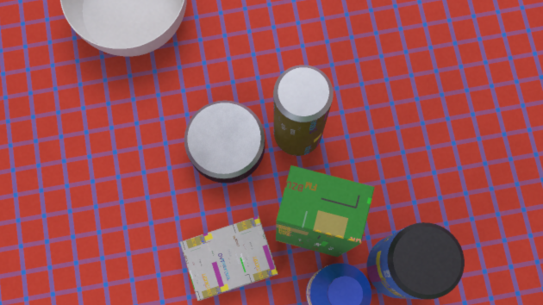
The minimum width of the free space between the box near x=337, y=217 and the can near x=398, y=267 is 3.1 cm.
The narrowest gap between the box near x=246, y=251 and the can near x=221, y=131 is 4.5 cm.
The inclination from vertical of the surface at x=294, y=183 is 90 degrees.
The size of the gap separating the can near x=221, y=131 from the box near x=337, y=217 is 4.7 cm.
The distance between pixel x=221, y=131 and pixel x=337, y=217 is 20.4 cm.
